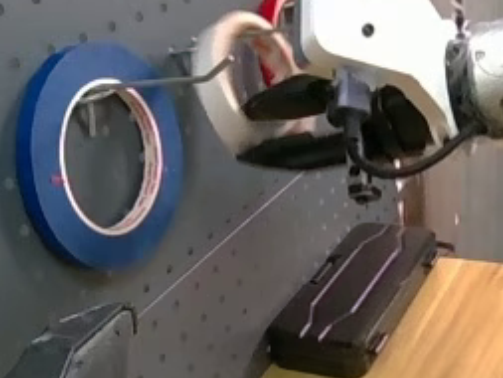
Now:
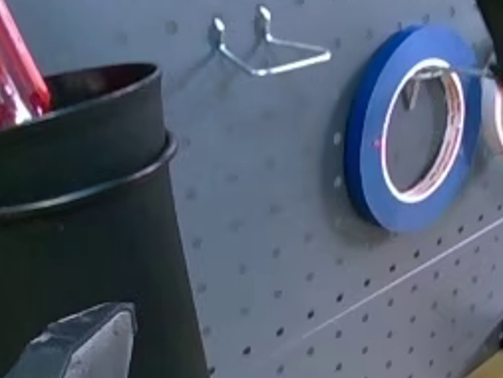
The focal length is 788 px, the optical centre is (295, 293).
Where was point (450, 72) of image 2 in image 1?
[125, 89]
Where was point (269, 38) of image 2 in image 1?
out of view
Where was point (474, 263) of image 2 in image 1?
[215, 283]
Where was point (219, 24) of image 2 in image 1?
out of view
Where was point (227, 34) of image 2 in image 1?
out of view
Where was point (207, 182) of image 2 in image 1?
out of view
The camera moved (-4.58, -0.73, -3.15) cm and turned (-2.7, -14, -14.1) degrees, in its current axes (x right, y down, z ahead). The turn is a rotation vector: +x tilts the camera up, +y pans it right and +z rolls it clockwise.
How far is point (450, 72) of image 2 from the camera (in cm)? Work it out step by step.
In image 1: (125, 89)
Lens distortion: small
Corrected for the turn = (125, 89) rotated by (2.7, 14, 14.1) degrees = (376, 40)
Parallax in x = 376 - 450 = -74 px
Pixels from centre = 376 - 295 = 81 px
Depth = (focal length * move right - pixels from centre * move ahead) / parallax = (788 * (-4.58) - 81 * (-3.15)) / (-74) = (-3609.04 - (-255.15)) / (-74) = -3353.89 / (-74) = 45.3 cm
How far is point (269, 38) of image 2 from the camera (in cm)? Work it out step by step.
In image 1: out of view, so can't triangulate
Depth by eye: about 35.8 cm
